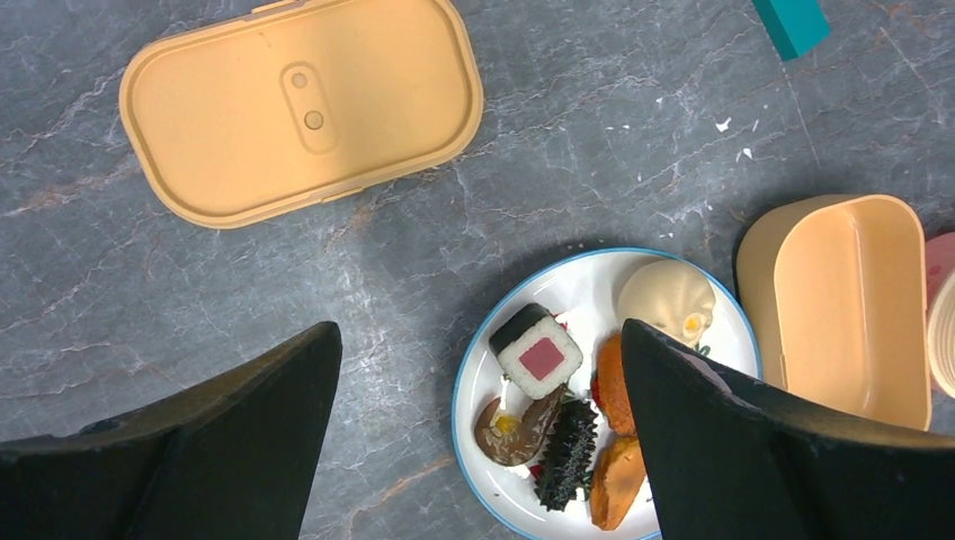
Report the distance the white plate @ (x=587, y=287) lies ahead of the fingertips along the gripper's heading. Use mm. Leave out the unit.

103

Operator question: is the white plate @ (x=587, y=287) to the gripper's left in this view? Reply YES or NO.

NO

